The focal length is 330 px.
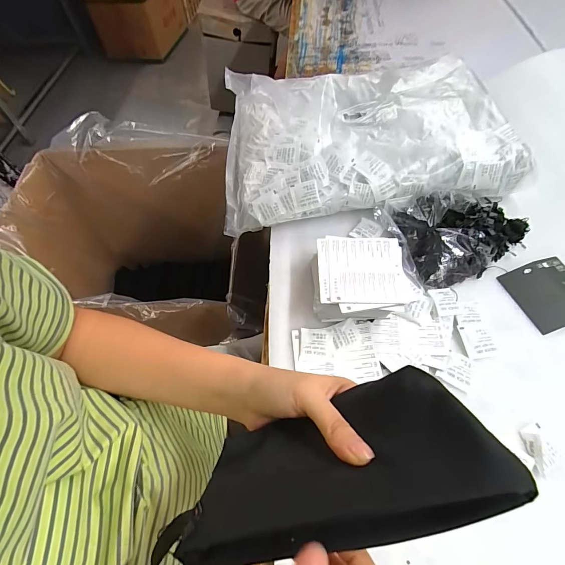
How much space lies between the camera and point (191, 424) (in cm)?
37.5

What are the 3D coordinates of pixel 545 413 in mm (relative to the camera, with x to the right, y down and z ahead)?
(287, 143, 361)

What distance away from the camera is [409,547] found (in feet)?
1.00

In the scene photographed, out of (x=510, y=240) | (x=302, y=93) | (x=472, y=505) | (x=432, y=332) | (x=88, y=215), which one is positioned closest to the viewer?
(x=472, y=505)

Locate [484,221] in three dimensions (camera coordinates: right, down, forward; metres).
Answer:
(0.277, -0.084, 0.452)

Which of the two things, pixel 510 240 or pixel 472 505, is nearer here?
pixel 472 505

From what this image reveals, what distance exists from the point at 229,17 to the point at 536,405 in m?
2.21

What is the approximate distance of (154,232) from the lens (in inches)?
46.92

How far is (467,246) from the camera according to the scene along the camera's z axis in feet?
1.45

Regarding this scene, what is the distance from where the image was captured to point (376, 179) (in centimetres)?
48.5

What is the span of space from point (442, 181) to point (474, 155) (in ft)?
0.19

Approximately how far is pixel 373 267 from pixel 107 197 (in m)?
0.99

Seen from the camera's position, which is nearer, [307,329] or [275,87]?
[307,329]

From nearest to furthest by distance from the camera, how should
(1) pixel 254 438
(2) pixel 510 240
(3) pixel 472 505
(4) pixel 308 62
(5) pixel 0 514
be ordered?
(3) pixel 472 505 < (5) pixel 0 514 < (1) pixel 254 438 < (2) pixel 510 240 < (4) pixel 308 62

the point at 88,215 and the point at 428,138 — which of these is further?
the point at 88,215

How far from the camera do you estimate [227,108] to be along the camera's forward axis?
2300 millimetres

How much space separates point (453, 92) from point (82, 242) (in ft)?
3.91

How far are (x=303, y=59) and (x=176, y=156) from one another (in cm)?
41.2

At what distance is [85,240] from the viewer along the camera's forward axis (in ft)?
3.87

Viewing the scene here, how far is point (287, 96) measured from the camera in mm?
582

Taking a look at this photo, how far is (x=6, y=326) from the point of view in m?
0.23

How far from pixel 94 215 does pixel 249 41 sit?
4.753 ft

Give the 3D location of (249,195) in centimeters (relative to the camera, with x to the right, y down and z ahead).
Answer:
(-5.2, -13.4, 51.1)
